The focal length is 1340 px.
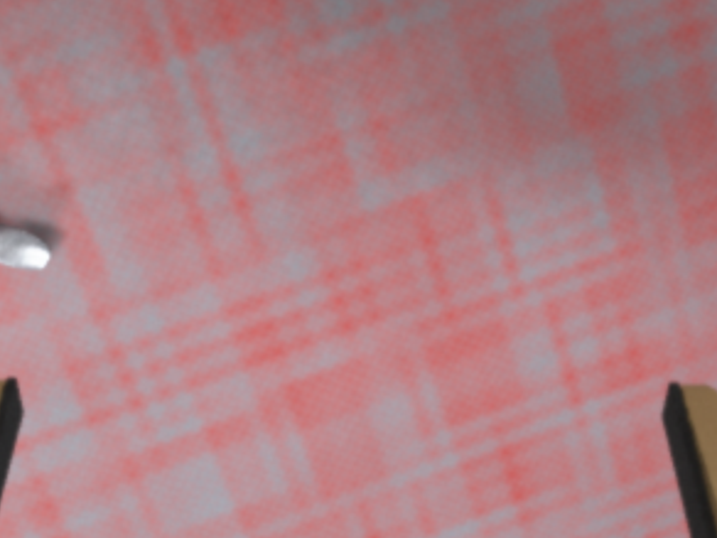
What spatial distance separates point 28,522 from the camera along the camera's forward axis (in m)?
0.242

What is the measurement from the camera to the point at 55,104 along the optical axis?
0.701 ft

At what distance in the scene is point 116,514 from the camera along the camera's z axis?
0.245m

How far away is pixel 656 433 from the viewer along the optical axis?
10.35 inches

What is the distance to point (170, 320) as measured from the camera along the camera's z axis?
0.763 feet
